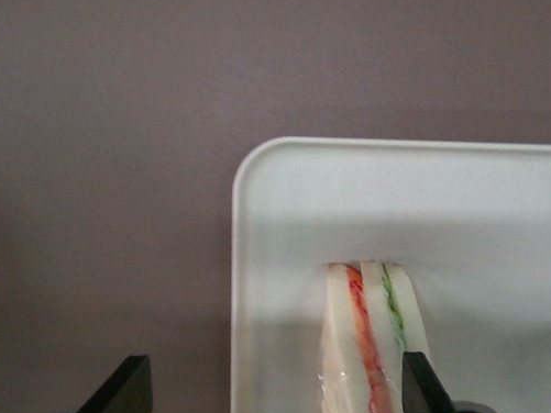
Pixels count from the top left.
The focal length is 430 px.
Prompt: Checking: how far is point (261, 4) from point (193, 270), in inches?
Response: 6.5 inches or so.

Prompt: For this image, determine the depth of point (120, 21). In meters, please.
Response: Roughly 0.262 meters.

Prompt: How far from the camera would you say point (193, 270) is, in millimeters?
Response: Roughly 272 millimeters.

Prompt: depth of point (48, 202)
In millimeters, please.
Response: It's 281 millimeters away.

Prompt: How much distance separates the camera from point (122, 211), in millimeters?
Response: I'd say 275 millimeters.

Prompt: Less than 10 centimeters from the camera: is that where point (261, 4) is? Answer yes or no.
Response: no

